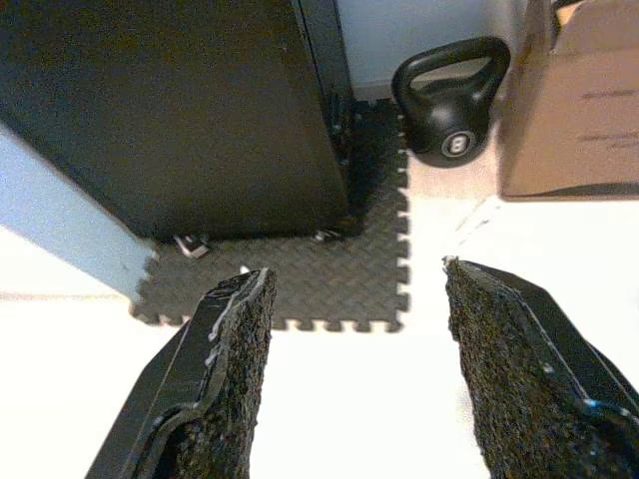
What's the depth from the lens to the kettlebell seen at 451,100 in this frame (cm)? 79.6 cm.
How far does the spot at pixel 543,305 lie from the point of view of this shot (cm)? 7.3 cm.
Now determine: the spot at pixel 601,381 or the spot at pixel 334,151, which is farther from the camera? The spot at pixel 334,151.
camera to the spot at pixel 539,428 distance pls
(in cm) 6.5 cm.
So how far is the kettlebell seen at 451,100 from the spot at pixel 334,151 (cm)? 33.0 cm.
